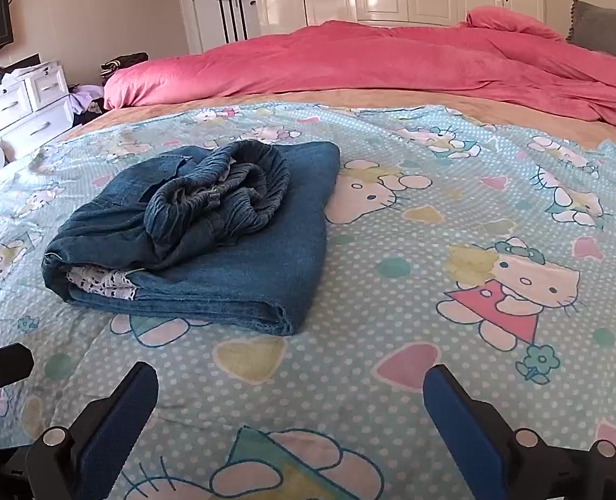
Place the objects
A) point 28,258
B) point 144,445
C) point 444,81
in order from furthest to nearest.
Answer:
point 444,81 > point 28,258 > point 144,445

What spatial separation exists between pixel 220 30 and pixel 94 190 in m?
3.345

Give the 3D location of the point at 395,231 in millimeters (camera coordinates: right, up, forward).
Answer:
(62, 13, 229)

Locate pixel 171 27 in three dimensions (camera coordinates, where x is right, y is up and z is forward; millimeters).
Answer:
(-1307, 2256, 2539)

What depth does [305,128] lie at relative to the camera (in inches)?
17.11

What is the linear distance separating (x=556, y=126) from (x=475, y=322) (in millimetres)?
669

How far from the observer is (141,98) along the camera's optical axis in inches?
31.87

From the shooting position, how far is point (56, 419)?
12.5 centimetres

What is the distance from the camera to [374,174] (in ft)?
1.020

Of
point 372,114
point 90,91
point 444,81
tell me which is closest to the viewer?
point 372,114

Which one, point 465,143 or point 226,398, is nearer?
point 226,398

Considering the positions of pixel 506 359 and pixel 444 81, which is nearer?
pixel 506 359

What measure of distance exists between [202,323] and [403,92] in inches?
26.71

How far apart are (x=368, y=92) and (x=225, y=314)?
2.077 feet

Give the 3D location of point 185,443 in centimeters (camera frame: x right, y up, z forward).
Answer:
(-5.3, -8.4, 11.9)

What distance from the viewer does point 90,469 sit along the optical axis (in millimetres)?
53

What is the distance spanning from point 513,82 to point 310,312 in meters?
0.885

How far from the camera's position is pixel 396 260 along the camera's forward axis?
0.200m

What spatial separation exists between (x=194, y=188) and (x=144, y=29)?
3.077 metres

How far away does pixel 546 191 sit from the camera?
0.262 metres

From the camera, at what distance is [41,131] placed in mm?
1182

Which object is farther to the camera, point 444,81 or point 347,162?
point 444,81

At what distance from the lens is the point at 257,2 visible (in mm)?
2179
